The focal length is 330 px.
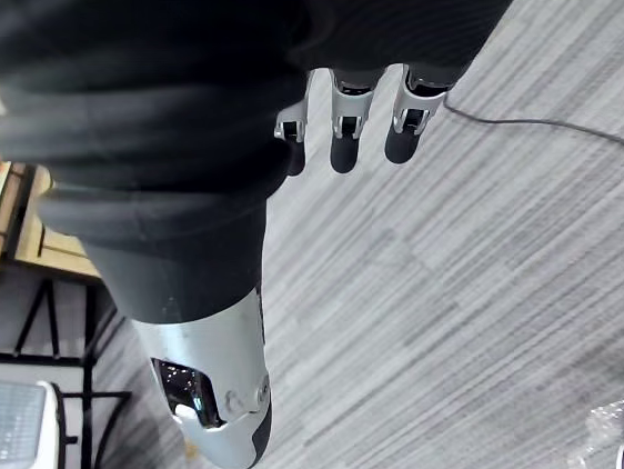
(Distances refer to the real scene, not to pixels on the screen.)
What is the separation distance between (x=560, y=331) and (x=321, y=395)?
48.9 centimetres

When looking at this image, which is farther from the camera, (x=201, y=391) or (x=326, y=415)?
(x=326, y=415)

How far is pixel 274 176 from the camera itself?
63 mm

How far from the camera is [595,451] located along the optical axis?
463mm

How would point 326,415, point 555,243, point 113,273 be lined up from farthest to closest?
point 326,415
point 555,243
point 113,273

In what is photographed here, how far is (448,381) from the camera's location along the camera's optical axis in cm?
61.3

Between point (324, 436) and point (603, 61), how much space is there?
89.5 cm

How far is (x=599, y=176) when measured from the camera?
0.564 meters

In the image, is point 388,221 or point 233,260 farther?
point 388,221

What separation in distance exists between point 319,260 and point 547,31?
0.681 metres

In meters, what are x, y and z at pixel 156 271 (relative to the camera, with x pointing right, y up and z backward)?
(-0.029, -0.007, -0.061)

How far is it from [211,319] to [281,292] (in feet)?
3.044

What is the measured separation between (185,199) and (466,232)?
0.699 meters

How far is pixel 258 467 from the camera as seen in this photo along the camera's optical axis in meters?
0.841

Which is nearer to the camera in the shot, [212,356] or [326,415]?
[212,356]

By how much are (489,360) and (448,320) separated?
3.65 inches

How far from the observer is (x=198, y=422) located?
0.078 m

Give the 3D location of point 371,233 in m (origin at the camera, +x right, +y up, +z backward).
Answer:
(0.143, 0.002, -0.829)

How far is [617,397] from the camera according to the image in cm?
46.9

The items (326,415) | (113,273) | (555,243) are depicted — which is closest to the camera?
(113,273)

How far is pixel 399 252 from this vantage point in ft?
2.498

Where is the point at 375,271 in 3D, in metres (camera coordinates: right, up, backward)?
(0.146, -0.086, -0.785)

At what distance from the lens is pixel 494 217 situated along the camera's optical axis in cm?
65.0
